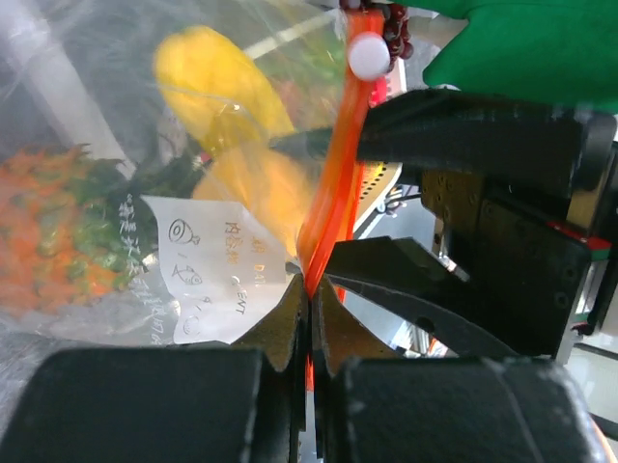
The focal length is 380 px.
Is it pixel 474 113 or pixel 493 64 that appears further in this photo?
pixel 493 64

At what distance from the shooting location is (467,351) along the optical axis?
146 mm

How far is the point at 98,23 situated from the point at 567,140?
0.325 metres

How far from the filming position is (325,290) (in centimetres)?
12.5

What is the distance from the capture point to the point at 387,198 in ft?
2.405

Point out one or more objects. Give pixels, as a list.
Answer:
- orange-red zipper [338,183]
- orange pineapple [58,231]

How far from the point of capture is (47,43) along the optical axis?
266 mm

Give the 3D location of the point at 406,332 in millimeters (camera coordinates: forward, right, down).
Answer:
(965, 234, 253)

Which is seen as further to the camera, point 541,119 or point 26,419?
point 541,119

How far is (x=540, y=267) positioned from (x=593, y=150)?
0.045 meters

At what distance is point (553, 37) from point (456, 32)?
0.248 feet

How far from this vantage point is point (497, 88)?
1.070 feet

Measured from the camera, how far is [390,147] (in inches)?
5.44

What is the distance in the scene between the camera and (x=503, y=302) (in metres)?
0.147

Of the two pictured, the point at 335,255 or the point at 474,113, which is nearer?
the point at 474,113

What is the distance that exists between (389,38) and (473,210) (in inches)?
12.17

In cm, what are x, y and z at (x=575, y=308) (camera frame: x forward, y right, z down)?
(11.8, 8.2, 2.4)

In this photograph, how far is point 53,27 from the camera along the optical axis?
266 millimetres
